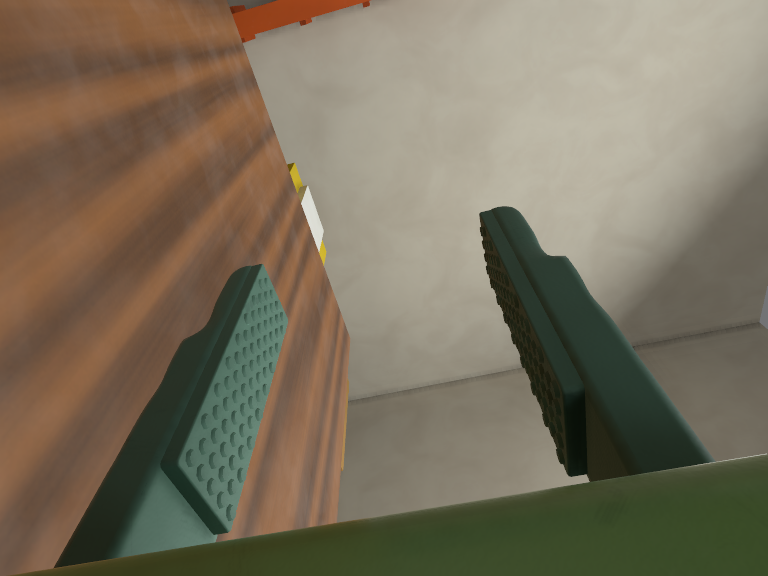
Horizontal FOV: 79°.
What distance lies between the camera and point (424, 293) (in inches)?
128.88

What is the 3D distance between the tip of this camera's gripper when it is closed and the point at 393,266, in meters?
3.013

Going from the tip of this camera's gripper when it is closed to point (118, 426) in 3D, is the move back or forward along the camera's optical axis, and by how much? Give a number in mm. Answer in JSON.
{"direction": "forward", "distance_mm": 55}

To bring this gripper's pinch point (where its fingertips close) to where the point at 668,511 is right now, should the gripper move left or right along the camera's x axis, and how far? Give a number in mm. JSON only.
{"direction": "right", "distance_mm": 27}

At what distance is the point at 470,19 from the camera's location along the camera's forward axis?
7.848 feet

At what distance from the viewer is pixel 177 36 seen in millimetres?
341

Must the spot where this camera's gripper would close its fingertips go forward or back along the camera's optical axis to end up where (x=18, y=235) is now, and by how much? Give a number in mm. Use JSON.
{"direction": "forward", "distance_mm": 27}

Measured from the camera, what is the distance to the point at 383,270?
10.400 ft

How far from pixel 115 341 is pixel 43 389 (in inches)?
1.71

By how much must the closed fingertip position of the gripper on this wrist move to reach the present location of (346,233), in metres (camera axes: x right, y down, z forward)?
(-0.240, -0.342, 2.874)

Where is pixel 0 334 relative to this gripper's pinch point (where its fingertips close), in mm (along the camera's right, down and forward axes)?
(-127, 25, 11)

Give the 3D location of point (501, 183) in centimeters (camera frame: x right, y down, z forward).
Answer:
(71.7, -63.8, 285.7)

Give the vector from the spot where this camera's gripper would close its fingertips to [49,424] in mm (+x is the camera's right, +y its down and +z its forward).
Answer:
(-118, 58, 22)

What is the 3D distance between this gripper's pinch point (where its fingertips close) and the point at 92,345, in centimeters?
13.5

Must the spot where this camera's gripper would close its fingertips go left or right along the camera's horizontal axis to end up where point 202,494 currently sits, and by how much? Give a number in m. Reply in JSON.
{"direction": "left", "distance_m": 0.030}

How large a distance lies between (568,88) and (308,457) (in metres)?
2.716

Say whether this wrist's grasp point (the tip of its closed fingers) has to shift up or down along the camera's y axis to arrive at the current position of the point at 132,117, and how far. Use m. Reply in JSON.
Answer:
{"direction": "up", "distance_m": 0.086}

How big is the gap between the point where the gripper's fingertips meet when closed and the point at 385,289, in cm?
310.5

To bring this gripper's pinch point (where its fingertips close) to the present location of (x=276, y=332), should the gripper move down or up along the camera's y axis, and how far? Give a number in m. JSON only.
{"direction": "down", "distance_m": 0.022}

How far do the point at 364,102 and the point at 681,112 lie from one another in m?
1.794
